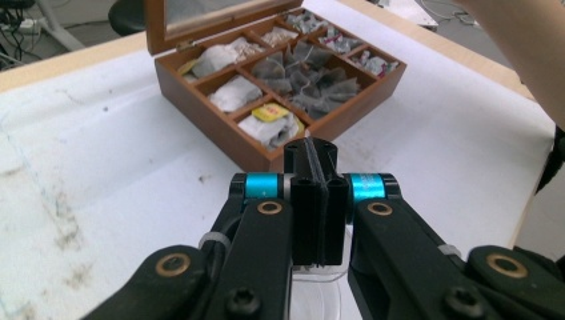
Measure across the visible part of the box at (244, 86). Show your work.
True size ≈ 30.6 cm
Opposite edges: (160, 86), (396, 86)
Size in the image = 396 − 160 = 236 px
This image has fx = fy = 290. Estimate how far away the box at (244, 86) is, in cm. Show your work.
Distance from the camera = focal length × true size ÷ size in the image = 290 × 30.6 ÷ 236 = 37.6 cm
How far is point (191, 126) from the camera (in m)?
0.336
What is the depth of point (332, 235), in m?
0.088
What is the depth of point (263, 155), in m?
0.255
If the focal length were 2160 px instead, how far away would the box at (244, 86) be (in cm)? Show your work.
Distance from the camera = focal length × true size ÷ size in the image = 2160 × 30.6 ÷ 236 = 280.1 cm
